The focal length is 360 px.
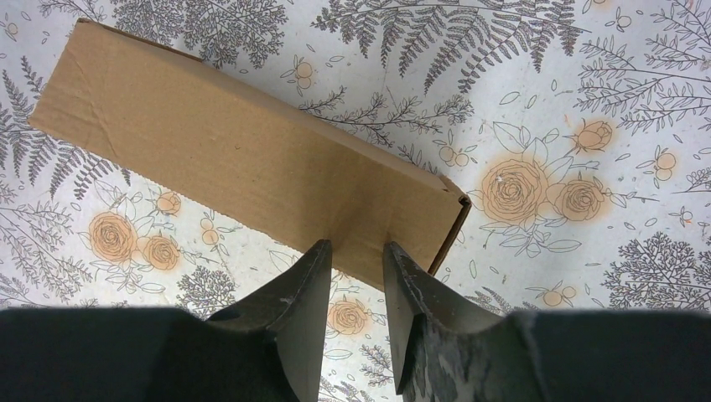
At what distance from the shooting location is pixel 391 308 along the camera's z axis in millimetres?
119

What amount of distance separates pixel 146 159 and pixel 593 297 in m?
0.270

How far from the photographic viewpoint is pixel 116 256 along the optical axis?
0.275m

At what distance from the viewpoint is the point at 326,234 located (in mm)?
153

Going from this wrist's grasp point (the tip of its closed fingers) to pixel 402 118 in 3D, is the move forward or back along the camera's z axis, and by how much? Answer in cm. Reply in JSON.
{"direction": "forward", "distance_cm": 8.0}

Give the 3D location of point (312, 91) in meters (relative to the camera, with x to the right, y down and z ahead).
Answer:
(-0.030, -0.073, 0.234)

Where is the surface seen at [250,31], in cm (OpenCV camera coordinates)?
(-7.0, -11.2, 23.2)

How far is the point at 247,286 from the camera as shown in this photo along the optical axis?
266 mm

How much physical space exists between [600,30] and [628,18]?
15 mm

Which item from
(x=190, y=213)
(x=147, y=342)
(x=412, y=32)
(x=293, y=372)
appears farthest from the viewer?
(x=190, y=213)

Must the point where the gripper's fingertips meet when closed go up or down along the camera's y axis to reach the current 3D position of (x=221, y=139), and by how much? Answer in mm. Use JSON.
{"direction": "up", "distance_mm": 46}

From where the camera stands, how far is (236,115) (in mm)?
149

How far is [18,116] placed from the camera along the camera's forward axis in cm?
26.4

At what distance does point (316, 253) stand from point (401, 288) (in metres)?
0.039

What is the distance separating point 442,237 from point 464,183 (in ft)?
0.312

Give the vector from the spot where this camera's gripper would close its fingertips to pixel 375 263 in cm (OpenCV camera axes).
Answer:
(0.8, 0.6, 0.3)

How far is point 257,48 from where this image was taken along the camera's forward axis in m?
0.233

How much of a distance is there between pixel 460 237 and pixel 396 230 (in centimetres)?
10.4

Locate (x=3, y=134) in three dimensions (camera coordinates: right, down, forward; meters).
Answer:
(-0.265, -0.053, 0.268)

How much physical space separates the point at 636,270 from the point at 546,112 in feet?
0.385

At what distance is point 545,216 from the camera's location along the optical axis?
23.0 cm

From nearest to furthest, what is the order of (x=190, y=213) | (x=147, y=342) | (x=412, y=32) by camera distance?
(x=147, y=342) < (x=412, y=32) < (x=190, y=213)

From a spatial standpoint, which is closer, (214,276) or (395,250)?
(395,250)

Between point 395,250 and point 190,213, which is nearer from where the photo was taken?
point 395,250

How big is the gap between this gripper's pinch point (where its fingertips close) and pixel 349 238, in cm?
0.6

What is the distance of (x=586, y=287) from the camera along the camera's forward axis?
235mm

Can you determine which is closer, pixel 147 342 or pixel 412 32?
pixel 147 342
